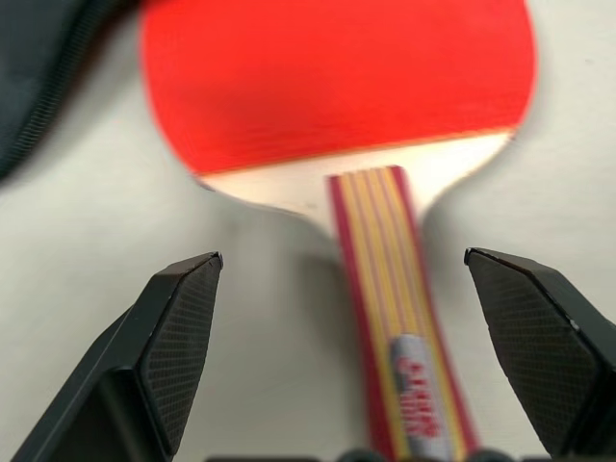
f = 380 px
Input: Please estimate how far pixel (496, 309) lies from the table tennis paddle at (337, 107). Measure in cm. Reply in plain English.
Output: About 8.3cm apart.
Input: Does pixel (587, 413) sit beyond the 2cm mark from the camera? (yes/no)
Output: Yes
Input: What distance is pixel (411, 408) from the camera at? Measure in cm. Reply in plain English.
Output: Close to 9.6cm.
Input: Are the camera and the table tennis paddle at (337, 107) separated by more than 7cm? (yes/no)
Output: Yes
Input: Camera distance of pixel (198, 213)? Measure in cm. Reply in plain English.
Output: Somewhere near 14.1cm.
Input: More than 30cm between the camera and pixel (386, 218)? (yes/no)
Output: No
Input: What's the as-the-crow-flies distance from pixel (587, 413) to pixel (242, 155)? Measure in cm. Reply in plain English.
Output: It comes to 11.1cm.
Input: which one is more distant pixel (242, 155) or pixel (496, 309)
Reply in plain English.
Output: Pixel (242, 155) is deeper.
